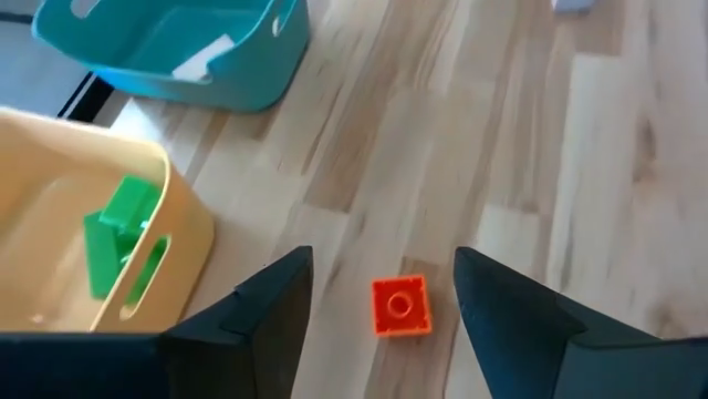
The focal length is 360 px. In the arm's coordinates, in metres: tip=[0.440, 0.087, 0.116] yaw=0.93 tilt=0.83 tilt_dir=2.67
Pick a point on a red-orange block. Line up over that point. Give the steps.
Red-orange block: pixel (399, 305)
Going straight down, the gripper lands at: (409, 320)
Offset right in the picture ≈ -0.005 m
Offset up in the picture ≈ 0.009 m
Picture right, in the arm's axes = (cos(yaw), sin(yaw)) = (cos(0.93), sin(0.93)) = (0.598, 0.802)
Picture up, in the arm's axes = (-sin(yaw), cos(yaw)) = (-0.802, 0.598)
Move = offset right * picture right + offset up * picture up = -0.005 * (0.598, 0.802) + 0.009 * (-0.802, 0.598) = (-0.010, 0.001) m
Goal = tip + move = (0.440, 0.087) + (-0.010, 0.001) = (0.430, 0.088) m
Length of the move = sqrt((-0.010)^2 + 0.001^2) = 0.010 m
Lined up to begin with (within 0.02 m)? 0.010 < 0.02, so yes
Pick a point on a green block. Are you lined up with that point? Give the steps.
Green block: pixel (116, 232)
Going straight down, the gripper lands at: (409, 320)
Offset right in the picture ≈ -0.196 m
Offset up in the picture ≈ 0.060 m
Picture right, in the arm's axes = (cos(yaw), sin(yaw)) = (cos(0.93), sin(0.93)) = (0.598, 0.802)
Picture up, in the arm's axes = (-sin(yaw), cos(yaw)) = (-0.802, 0.598)
Move = offset right * picture right + offset up * picture up = -0.196 * (0.598, 0.802) + 0.060 * (-0.802, 0.598) = (-0.165, -0.121) m
Goal = tip + move = (0.440, 0.087) + (-0.165, -0.121) = (0.275, -0.034) m
Length of the move = sqrt((-0.165)^2 + (-0.121)^2) = 0.205 m
Lined up (within 0.02 m)? 0.205 >= 0.02, so no
